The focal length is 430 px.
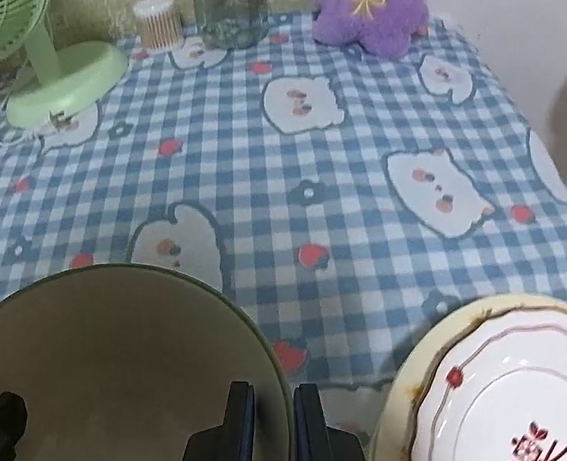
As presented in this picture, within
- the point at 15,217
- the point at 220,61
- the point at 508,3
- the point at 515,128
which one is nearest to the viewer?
the point at 15,217

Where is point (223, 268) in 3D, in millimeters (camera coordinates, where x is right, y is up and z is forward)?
(-44, -28, 314)

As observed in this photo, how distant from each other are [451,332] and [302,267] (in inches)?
4.73

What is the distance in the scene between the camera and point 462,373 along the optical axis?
21.1 centimetres

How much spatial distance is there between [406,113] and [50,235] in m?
0.363

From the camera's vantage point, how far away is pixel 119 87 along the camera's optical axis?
46.9 centimetres

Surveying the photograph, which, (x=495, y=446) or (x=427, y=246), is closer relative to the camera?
(x=495, y=446)

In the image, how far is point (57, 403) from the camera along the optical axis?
14.2 cm

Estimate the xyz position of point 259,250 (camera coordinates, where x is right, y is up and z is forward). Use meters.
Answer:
(-0.018, -0.015, 0.323)

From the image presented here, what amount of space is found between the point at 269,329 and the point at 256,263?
0.178 feet

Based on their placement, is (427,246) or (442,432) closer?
(442,432)

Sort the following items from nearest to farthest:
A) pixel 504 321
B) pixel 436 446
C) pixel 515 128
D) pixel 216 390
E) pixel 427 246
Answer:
pixel 216 390 < pixel 436 446 < pixel 504 321 < pixel 427 246 < pixel 515 128

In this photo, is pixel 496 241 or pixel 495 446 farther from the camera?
pixel 496 241

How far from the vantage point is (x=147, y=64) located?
493 mm

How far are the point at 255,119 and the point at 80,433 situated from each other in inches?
13.34

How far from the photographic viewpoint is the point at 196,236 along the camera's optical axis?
0.333 m

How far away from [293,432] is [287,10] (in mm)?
585

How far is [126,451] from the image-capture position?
0.144 meters

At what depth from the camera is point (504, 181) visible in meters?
0.364

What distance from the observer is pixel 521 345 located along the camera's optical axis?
0.733 ft

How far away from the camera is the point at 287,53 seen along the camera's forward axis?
0.491 meters

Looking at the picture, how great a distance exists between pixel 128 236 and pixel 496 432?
0.305 metres

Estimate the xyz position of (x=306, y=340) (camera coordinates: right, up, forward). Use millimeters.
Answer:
(15, -73, 278)
